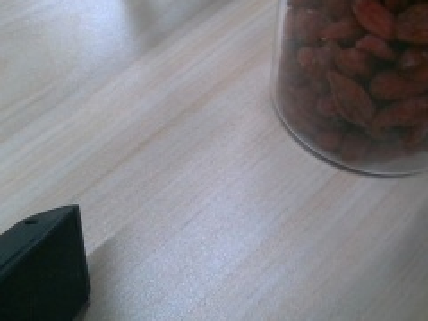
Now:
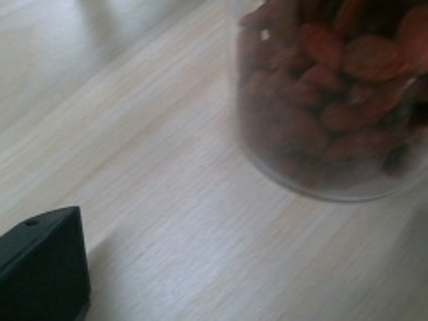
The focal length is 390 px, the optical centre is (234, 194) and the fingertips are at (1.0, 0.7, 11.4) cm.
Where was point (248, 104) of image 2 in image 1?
[293, 80]
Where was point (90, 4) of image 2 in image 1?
out of view
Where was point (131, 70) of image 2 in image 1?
[175, 54]
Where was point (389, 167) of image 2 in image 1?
out of view
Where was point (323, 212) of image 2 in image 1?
[362, 187]
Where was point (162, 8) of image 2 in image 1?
out of view
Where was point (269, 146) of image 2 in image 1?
[314, 118]
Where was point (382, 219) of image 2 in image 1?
[417, 196]
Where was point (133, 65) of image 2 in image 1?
[177, 49]
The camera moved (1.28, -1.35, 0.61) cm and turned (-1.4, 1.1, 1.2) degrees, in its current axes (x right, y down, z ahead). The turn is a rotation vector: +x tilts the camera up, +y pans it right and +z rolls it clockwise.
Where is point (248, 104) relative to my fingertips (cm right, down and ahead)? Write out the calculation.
Match in image 1: (293, 80)
Lens distortion: small
Corrected for the turn = (293, 80) rotated by (1.4, -1.1, -1.2) degrees = (283, 69)
Disparity in x = 283 - 248 = 35 px
Pixels from centre = 283 - 234 = 49 px
Depth = (focal length × move right - pixels from centre × move ahead) / disparity = (390 × 1.28 - 49 × 0.61) / 35 = (499.2 - 29.89) / 35 = 469.31 / 35 = 13.4 cm
Right of the camera = (x - centre x) × depth / focal length = (248 - 234) × 13.4 / 390 = 0.5 cm
Down from the camera = (y - centre y) × depth / focal length = (104 - 194) × 13.4 / 390 = -3.1 cm
Offset = (right, down, depth) - fingertips = (0.5, -3.1, 13.4) - (1.0, 0.7, 11.4) = (-0.5, -3.8, 2.0) cm
Between the fingers? no
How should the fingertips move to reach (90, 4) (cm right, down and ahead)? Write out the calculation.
Match in image 1: out of view, so can't triangulate
Depth by eye ≈ 18.7 cm
Right of the camera = (x - centre x) × depth / focal length = (90 - 234) × 18.7 / 390 = -6.9 cm
Down from the camera = (y - centre y) × depth / focal length = (4 - 194) × 18.7 / 390 = -9.1 cm
Offset = (right, down, depth) - fingertips = (-6.9, -9.1, 18.7) - (1.0, 0.7, 11.4) = (-7.9, -9.8, 7.3) cm
Between the fingers? no
